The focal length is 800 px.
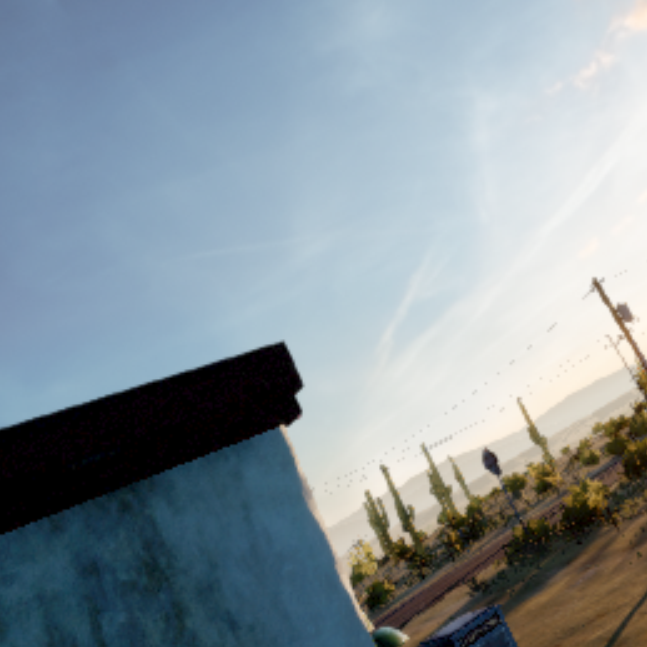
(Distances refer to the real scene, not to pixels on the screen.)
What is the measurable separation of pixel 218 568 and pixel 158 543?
197 millimetres

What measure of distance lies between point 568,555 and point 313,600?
106 feet

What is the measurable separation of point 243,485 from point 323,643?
1.72 ft

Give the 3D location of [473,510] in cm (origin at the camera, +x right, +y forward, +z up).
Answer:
(1487, 8007, -1708)

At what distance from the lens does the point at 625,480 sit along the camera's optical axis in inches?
1684

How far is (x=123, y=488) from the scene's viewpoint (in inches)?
104

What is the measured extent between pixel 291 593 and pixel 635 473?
43306 mm

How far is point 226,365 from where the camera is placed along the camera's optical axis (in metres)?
2.84

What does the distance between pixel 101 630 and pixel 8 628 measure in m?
0.23

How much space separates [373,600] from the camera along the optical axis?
170ft

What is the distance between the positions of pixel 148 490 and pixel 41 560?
0.34 m

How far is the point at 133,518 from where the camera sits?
8.61 ft

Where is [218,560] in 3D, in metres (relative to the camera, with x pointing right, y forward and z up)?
(-0.29, 2.67, -0.68)

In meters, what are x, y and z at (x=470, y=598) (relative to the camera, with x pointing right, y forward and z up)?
(6.38, 35.41, -10.94)

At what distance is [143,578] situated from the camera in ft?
8.43

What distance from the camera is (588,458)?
62451 mm

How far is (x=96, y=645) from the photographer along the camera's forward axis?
246cm

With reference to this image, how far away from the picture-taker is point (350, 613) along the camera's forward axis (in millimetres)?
2765
